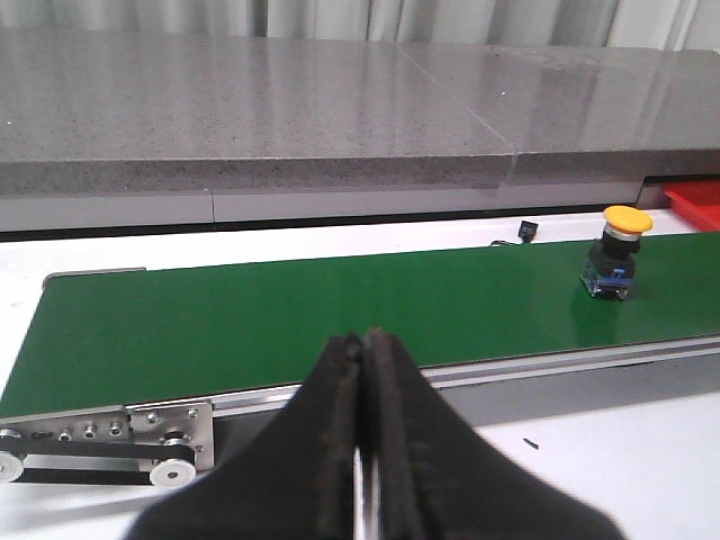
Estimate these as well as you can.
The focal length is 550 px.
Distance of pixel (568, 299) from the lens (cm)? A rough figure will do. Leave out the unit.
47

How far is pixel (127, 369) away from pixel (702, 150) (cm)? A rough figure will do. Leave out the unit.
75

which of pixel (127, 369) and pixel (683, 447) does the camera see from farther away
pixel (683, 447)

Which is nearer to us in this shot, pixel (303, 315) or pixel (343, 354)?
pixel (343, 354)

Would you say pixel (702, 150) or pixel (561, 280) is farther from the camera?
pixel (702, 150)

